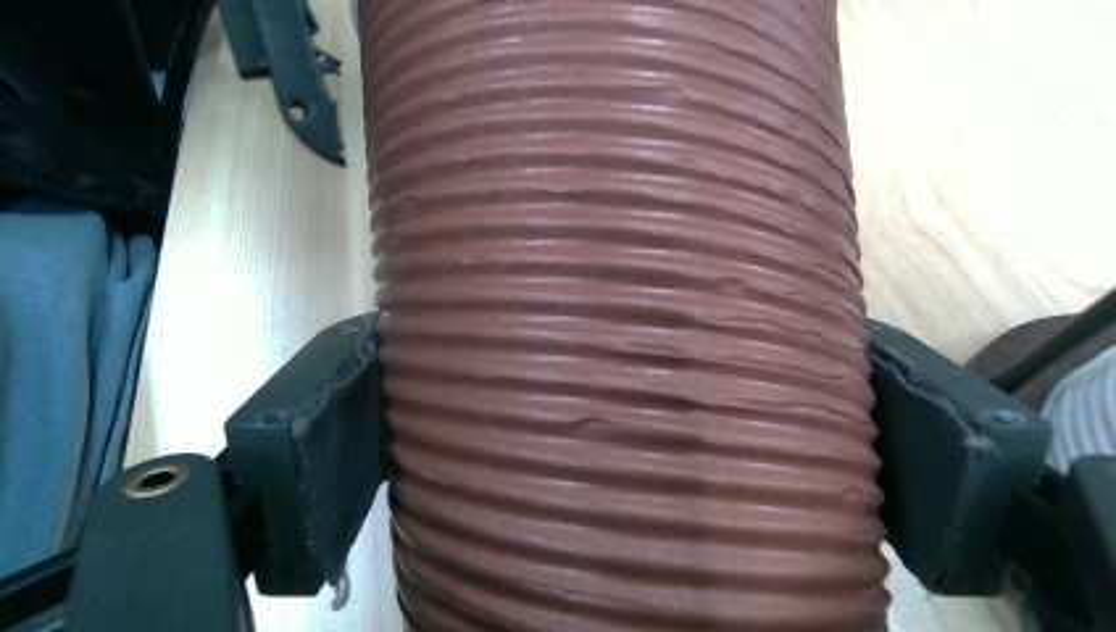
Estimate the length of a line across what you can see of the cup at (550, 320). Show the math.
True size ≈ 6.3 cm
Opposite edges: (382, 332), (863, 298)
Size in the image = √((863 − 382)² + (332 − 298)²) = 482 px
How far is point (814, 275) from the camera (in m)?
0.067
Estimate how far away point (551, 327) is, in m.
0.060
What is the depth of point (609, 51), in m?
0.061
